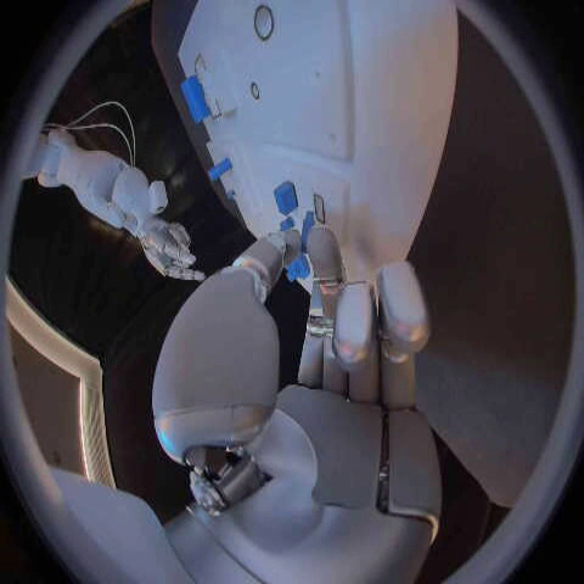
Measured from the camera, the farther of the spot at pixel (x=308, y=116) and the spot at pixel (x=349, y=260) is the spot at pixel (x=349, y=260).
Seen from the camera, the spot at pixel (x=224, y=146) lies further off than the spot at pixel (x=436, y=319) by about 11 cm.
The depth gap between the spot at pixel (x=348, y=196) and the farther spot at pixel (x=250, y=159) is 8 cm.
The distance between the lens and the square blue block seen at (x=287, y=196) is 14 cm.
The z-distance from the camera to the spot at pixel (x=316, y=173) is 11 cm.
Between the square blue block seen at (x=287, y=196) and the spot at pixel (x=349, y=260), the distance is 8 cm.
